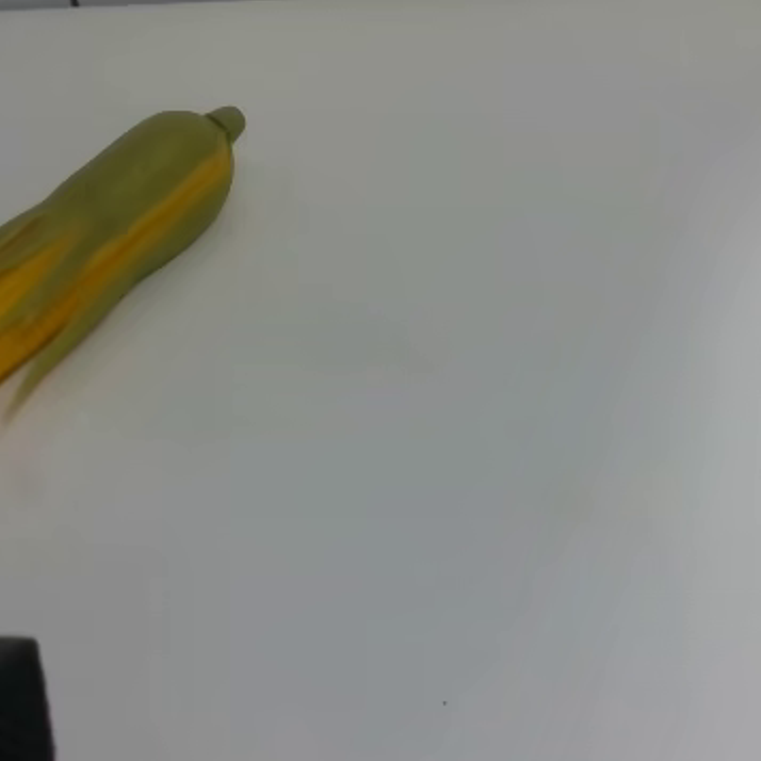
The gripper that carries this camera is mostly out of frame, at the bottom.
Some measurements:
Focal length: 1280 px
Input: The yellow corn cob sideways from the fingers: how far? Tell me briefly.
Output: My estimate is 177 mm to the left.
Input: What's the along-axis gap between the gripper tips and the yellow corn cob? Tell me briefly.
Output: Something like 363 mm.
